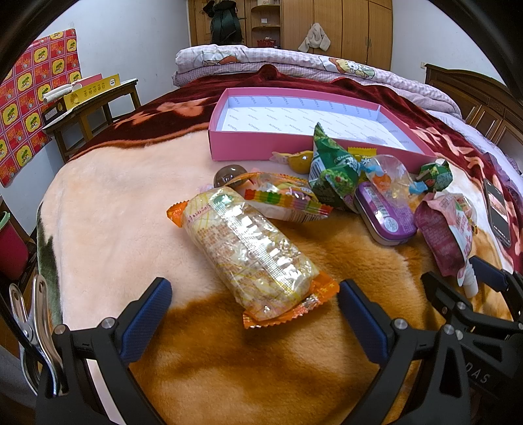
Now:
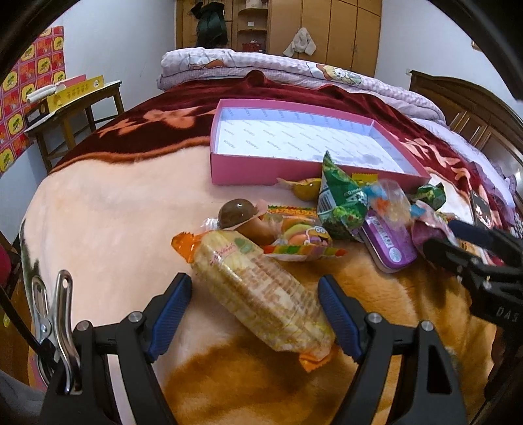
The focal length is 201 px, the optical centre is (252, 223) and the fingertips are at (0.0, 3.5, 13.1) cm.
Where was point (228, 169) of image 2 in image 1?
[226, 144]
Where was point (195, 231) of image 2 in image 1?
[191, 199]
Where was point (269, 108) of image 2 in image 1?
[274, 95]
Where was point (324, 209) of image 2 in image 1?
[315, 176]
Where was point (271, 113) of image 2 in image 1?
[276, 100]
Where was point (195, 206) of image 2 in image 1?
[194, 179]
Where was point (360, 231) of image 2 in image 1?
[354, 200]
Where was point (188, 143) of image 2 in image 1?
[195, 128]
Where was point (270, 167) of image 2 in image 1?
[265, 142]
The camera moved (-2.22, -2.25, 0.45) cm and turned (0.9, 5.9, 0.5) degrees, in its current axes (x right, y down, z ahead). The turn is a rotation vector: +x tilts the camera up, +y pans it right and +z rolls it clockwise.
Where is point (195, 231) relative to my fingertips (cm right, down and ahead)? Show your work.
In image 1: (191, 199)
Lens distortion: small
Without the rotation = (191, 199) rotated by (-0.9, -5.9, -0.5) degrees = (168, 202)
Disparity in y = 202 − 231 = -29 px
Pixels from centre = 202 − 223 = -21 px
Depth = (focal length × move down − pixels from centre × move ahead) ÷ disparity = (201 × (-2.25) − (-21) × 0.45) ÷ (-29) = (-452.25 − (-9.45)) ÷ (-29) = -442.8 ÷ (-29) = 15.3 cm
Right of the camera ≈ -4.5 cm
Down from the camera ≈ 0.6 cm
From the fingertips = (right, down, depth) − fingertips = (-4.5, 0.6, 15.3) − (0.0, 3.5, 13.1) = (-4.5, -2.9, 2.2) cm
Is that point where the fingertips would close? no
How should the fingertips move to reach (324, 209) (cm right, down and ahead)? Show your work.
In image 1: (315, 176)
Lens distortion: small
Without the rotation = (315, 176) rotated by (-0.9, -5.9, -0.5) degrees = (292, 180)
Disparity in x = 292 − 324 = -32 px
Pixels from centre = 292 − 252 = 40 px
Depth = (focal length × move right − pixels from centre × move ahead) ÷ disparity = (201 × (-2.22) − 40 × 0.45) ÷ (-32) = (-446.22 − 18) ÷ (-32) = -464.22 ÷ (-32) = 14.5 cm
Right of the camera ≈ 5.4 cm
Down from the camera ≈ -1.1 cm
From the fingertips = (right, down, depth) − fingertips = (5.4, -1.1, 14.5) − (0.0, 3.5, 13.1) = (5.4, -4.6, 1.4) cm
Is that point where the fingertips would close? no
